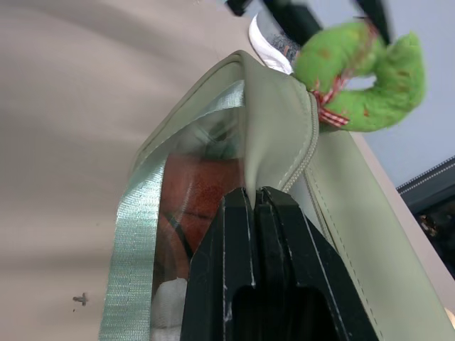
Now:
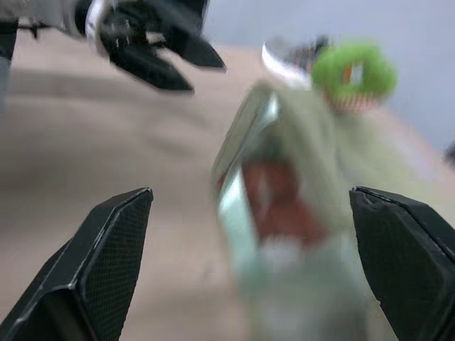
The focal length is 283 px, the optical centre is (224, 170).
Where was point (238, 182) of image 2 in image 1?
[158, 181]
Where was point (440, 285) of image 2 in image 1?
on the gripper
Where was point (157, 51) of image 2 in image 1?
out of view
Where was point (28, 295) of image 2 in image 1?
on the gripper
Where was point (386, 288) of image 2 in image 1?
on the gripper
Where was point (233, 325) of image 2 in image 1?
out of view
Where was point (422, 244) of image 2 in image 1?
on the gripper
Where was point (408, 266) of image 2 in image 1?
on the gripper
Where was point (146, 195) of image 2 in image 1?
on the gripper
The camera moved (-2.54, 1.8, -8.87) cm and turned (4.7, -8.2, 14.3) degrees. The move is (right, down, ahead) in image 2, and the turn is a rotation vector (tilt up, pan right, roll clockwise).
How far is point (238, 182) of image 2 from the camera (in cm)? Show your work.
In image 1: (158, 181)
Lens distortion: small
With the camera's turn undone = (158, 181) rotated by (-4.7, 8.2, -14.3) degrees = (206, 215)
Shift in y = 215 - 182 = 33 px
Pixels from centre = 215 - 170 = 45 px
Depth = (focal length × move down - pixels from centre × move ahead) / shift = (283 × 1.8 - 45 × (-8.87)) / 33 = (509.4 - (-399.15)) / 33 = 908.55 / 33 = 27.5 cm
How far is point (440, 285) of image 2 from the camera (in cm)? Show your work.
In image 1: it moves with the camera, so can't triangulate
Depth by eye ≈ 5.8 cm
